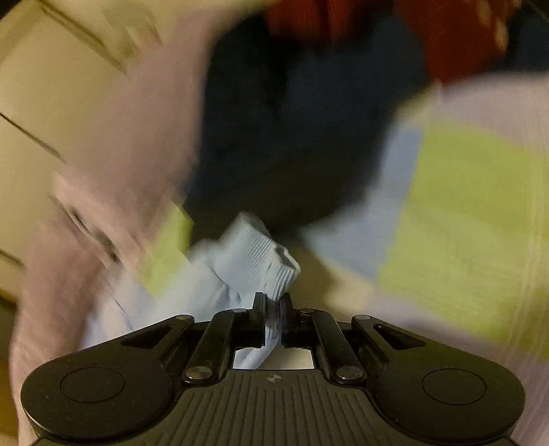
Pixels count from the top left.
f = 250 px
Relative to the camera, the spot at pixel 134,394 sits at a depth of 4.5 centimeters.
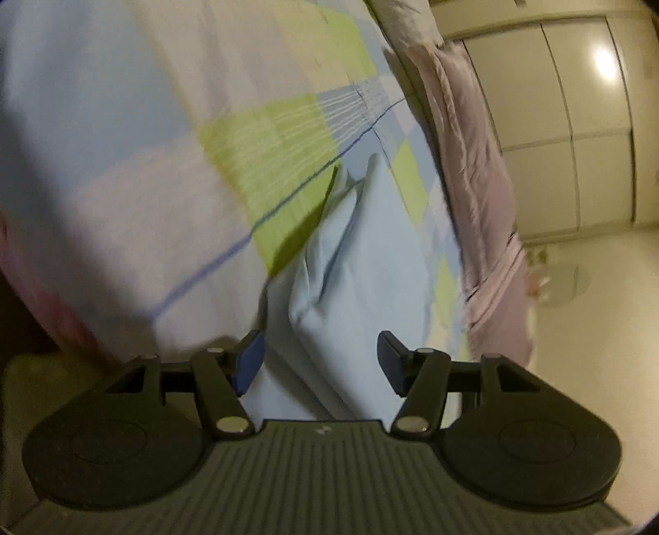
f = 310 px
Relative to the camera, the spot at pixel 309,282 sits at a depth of 19.9 centimeters.
